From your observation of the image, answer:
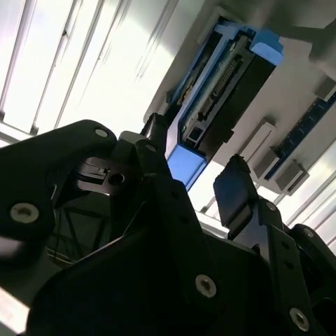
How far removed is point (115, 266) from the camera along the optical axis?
0.068m

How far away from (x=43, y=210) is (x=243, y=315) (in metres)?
0.055

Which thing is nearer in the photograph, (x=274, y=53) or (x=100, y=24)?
(x=274, y=53)

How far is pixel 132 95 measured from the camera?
312mm

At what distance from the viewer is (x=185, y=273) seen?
6.3 cm

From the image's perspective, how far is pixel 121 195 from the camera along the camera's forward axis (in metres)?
0.109

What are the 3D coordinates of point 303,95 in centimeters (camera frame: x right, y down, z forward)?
(14.8, -7.9, 29.7)

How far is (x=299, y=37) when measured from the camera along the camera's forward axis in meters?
0.184

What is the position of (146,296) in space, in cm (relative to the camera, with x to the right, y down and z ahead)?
(-0.5, 3.0, 6.5)

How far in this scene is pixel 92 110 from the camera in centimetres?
32.3

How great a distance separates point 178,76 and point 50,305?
27.7 cm

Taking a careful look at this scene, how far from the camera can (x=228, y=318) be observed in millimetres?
66

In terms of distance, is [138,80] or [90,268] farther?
[138,80]

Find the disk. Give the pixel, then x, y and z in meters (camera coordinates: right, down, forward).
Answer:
(225,83), at (0.031, -0.046, 0.151)

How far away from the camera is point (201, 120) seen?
16.0 centimetres

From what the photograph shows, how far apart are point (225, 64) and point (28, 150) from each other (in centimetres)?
11.5

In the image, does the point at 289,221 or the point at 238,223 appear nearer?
the point at 238,223

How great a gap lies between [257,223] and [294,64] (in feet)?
0.783
